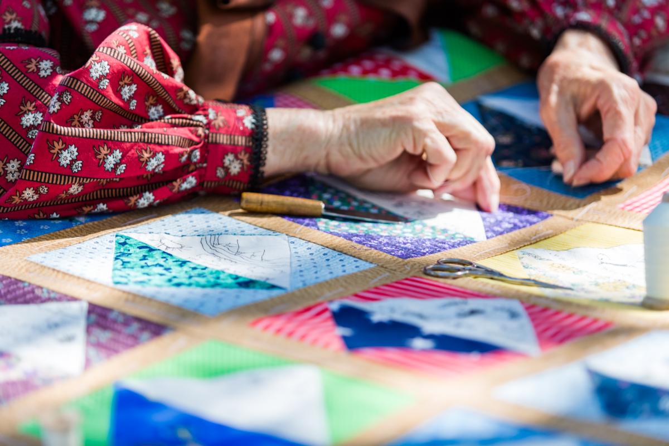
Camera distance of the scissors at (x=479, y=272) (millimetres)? Around 774 millimetres.
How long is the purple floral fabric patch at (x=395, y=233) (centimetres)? I'd say 21.2 centimetres.
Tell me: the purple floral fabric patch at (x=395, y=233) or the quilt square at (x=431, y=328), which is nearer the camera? the quilt square
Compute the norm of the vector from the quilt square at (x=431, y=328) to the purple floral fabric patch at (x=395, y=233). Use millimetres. Somewhere around 167 millimetres.
